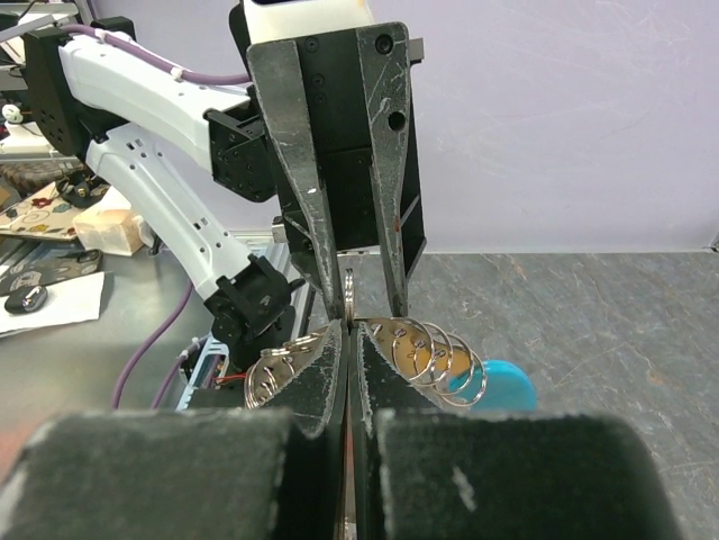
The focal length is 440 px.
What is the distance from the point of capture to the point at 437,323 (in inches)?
24.24

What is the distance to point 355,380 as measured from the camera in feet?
0.313

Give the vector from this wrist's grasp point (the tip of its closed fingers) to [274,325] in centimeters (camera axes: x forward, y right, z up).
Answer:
(40.3, -10.2, -4.8)

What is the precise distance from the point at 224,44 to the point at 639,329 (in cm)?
71.8

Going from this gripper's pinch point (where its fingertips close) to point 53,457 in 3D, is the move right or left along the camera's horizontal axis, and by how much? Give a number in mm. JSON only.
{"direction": "left", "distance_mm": 20}

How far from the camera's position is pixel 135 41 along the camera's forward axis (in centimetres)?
42.2

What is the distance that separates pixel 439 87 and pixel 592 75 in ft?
0.714

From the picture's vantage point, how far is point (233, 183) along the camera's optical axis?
341 millimetres

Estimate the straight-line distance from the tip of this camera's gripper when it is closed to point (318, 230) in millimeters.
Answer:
43

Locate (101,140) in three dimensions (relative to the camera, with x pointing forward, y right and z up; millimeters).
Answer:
(424, -249, 127)

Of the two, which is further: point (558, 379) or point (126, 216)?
point (126, 216)

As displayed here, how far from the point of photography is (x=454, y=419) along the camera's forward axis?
34mm

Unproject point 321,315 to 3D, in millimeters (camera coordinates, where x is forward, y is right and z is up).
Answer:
(645, -52, -65)

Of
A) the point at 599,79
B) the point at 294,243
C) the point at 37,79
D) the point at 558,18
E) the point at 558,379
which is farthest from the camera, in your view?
the point at 599,79

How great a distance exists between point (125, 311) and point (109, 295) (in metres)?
0.057

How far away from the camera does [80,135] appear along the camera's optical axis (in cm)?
42.2

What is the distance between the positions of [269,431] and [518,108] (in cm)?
72.4

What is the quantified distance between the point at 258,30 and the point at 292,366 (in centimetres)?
14.8

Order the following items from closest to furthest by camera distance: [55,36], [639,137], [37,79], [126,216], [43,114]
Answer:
1. [55,36]
2. [37,79]
3. [43,114]
4. [639,137]
5. [126,216]

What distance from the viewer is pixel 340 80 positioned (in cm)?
19.3

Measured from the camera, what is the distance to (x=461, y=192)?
75.7 centimetres

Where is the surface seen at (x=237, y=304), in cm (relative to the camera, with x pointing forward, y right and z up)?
(46.5, -12.7, -3.5)

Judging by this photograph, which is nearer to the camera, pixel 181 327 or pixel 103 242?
pixel 181 327

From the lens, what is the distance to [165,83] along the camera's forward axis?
353 millimetres

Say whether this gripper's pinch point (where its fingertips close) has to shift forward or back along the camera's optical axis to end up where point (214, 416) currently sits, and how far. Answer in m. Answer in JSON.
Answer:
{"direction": "back", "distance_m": 0.115}

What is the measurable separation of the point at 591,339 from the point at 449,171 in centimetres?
33.7

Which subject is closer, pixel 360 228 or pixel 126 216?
pixel 360 228
